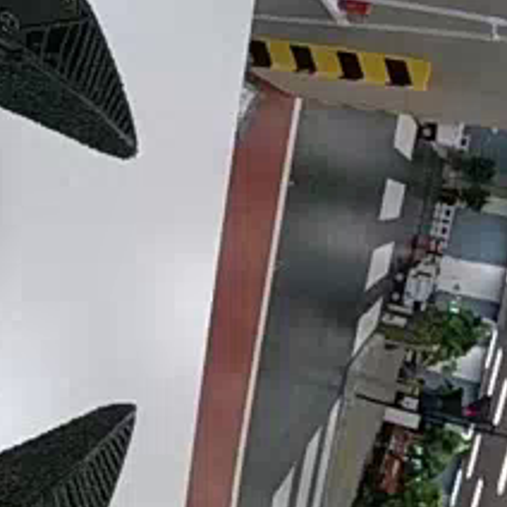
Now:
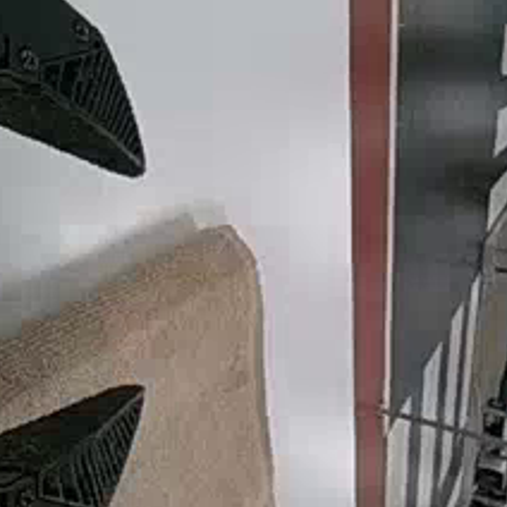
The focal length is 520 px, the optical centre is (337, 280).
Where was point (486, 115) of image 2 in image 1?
[362, 250]
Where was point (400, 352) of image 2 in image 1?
[250, 481]
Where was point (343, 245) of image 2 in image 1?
out of view
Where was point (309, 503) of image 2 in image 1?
out of view
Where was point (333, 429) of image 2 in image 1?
out of view
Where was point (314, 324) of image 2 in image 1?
out of view
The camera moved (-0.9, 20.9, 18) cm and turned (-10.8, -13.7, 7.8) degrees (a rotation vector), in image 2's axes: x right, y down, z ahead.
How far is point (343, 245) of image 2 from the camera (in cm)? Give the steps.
In image 1: out of view, so can't triangulate
Depth by eye ≈ 48.1 cm
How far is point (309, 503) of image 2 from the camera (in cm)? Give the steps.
In image 1: out of view, so can't triangulate
Depth by eye ≈ 50.7 cm
